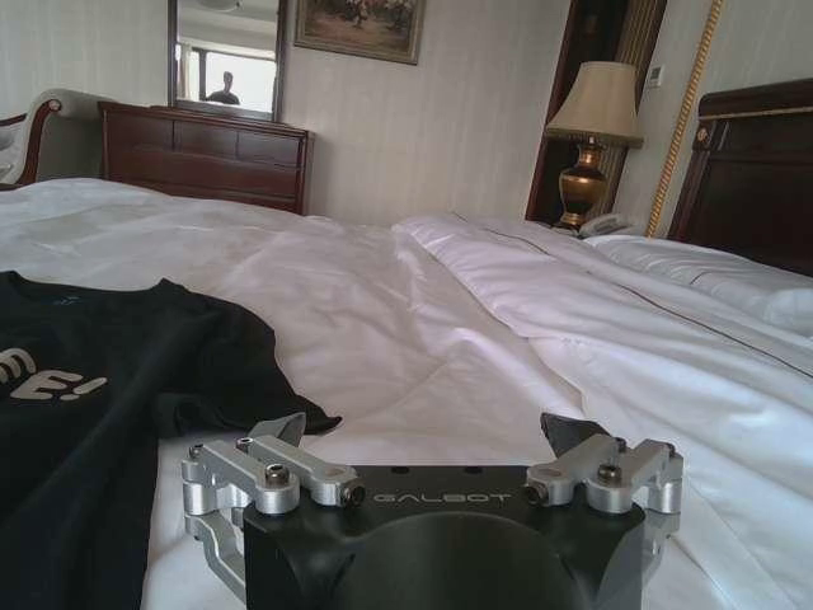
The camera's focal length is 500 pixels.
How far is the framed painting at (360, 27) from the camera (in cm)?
317.2
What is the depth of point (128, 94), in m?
3.153
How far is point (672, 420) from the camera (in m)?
0.409
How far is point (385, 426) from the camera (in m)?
0.427
